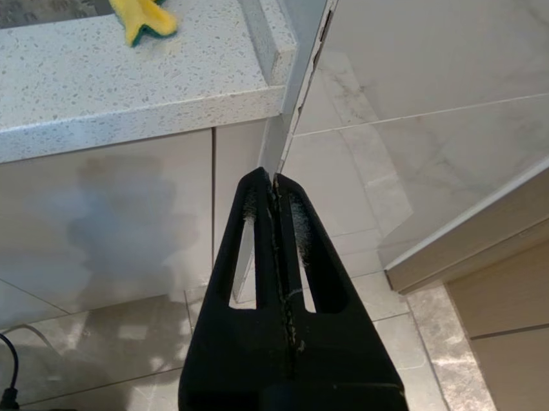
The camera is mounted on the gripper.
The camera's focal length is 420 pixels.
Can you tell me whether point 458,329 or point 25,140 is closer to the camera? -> point 25,140
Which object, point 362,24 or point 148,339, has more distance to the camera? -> point 148,339
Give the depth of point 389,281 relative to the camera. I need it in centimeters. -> 114.5 cm
